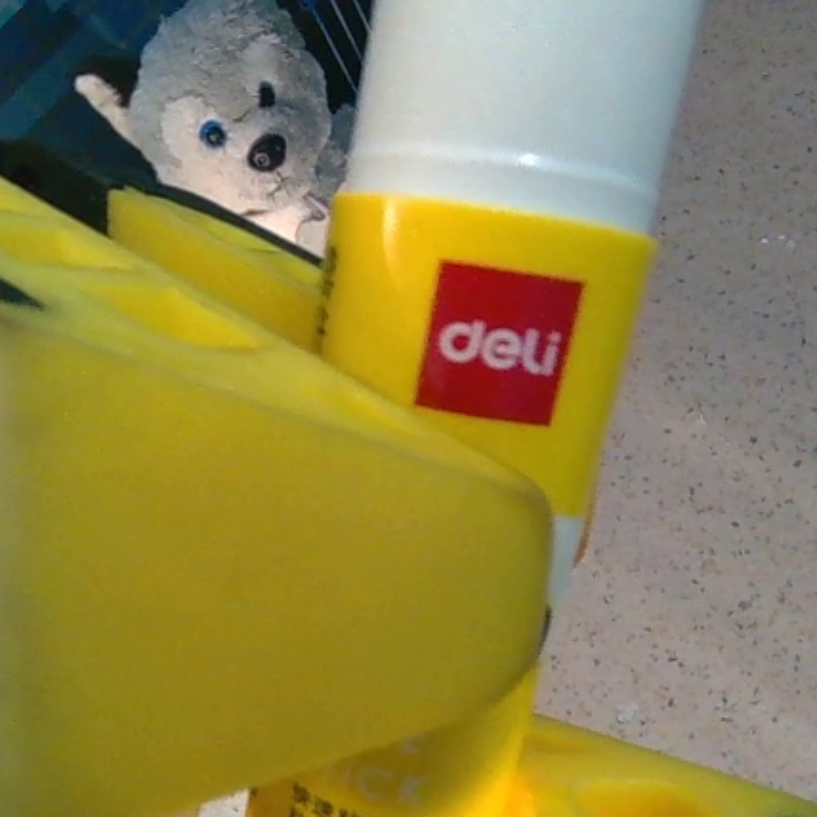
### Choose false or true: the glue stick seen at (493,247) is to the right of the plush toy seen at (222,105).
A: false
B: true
B

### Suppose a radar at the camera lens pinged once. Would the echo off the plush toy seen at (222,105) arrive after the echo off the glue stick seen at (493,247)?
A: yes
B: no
A

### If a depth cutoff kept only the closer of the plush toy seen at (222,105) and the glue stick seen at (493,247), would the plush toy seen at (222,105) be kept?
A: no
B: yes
A

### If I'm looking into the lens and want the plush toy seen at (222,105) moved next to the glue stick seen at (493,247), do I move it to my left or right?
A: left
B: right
A

